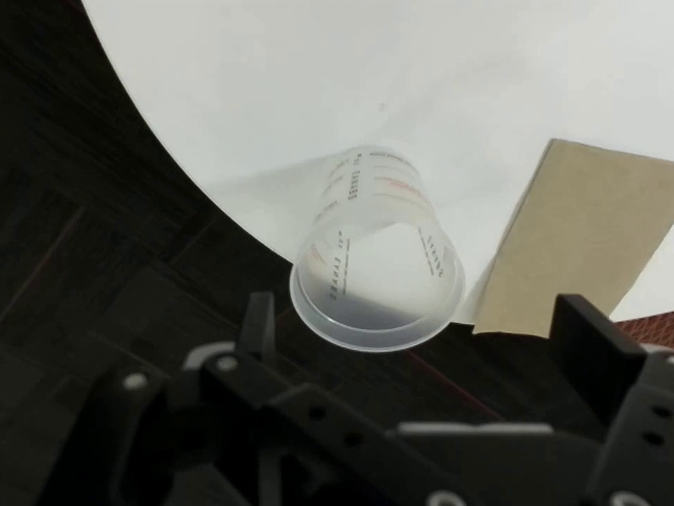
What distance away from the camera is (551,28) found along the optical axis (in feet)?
0.99

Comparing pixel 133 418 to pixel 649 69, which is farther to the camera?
pixel 649 69

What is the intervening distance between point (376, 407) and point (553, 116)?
147.8cm

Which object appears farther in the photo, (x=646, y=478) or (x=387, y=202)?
(x=387, y=202)

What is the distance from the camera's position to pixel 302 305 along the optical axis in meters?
0.30

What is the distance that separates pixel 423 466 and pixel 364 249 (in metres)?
0.28

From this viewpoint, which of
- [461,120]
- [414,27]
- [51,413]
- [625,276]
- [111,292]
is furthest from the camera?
[51,413]

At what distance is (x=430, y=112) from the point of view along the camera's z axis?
0.33m

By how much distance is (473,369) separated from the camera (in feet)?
5.10

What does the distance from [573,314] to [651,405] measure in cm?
5.4

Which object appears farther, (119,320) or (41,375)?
(41,375)

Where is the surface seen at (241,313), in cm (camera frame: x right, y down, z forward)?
(-27.2, 17.1, 145.8)

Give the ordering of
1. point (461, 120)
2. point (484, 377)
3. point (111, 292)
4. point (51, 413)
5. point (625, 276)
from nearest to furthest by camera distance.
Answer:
point (461, 120) < point (625, 276) < point (111, 292) < point (484, 377) < point (51, 413)

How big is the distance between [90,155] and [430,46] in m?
1.08

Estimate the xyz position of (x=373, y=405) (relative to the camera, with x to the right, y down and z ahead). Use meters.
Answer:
(0.116, 0.493, 1.676)

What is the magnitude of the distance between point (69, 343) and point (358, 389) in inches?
36.17

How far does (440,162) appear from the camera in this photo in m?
0.35

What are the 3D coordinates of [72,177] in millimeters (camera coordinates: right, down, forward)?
(-636, -182, 1213)

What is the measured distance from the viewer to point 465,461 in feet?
0.29

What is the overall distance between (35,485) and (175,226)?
5.265ft

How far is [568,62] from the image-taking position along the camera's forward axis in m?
0.31

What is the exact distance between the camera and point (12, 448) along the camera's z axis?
6.448ft

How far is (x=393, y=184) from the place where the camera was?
28.6cm
